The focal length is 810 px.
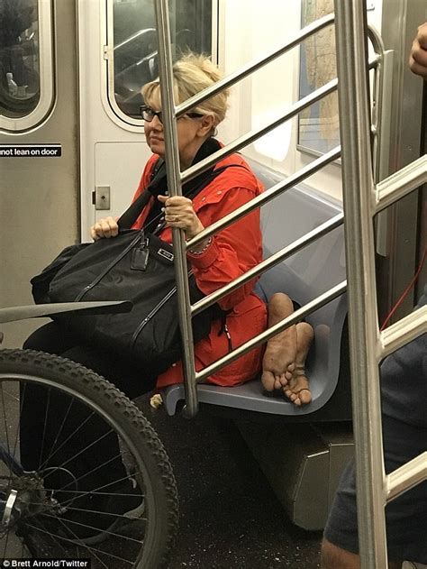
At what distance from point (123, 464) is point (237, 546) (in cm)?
46

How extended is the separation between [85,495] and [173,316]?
592 mm

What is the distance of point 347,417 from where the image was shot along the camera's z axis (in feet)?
8.34

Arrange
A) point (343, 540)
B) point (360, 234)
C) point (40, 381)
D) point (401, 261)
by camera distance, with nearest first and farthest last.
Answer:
point (360, 234) → point (343, 540) → point (40, 381) → point (401, 261)

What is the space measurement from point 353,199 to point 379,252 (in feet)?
5.73

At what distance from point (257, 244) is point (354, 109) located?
1682mm

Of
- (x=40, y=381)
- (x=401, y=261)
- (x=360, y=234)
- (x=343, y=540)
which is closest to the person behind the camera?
(x=360, y=234)

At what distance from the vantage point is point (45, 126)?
3844 mm

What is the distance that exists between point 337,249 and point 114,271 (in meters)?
0.73

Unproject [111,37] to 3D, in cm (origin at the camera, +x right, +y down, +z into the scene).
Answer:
(-48, -117, 385)

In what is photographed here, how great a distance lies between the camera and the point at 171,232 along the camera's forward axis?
2299 millimetres

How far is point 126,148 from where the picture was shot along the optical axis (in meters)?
3.98

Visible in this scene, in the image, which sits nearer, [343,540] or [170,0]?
[343,540]

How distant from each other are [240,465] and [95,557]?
872 mm

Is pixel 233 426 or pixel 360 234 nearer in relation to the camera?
pixel 360 234

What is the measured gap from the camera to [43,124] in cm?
384

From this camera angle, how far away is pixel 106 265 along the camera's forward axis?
7.65 feet

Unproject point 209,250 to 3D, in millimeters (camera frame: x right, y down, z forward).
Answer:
(-11, -96, 2285)

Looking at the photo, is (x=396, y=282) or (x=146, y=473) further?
(x=396, y=282)

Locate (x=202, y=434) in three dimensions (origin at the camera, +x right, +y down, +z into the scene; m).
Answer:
(-0.05, 0.63, 3.44)

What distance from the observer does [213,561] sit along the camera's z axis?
2504 millimetres

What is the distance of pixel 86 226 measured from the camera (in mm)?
4039

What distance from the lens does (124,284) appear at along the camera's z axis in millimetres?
2277
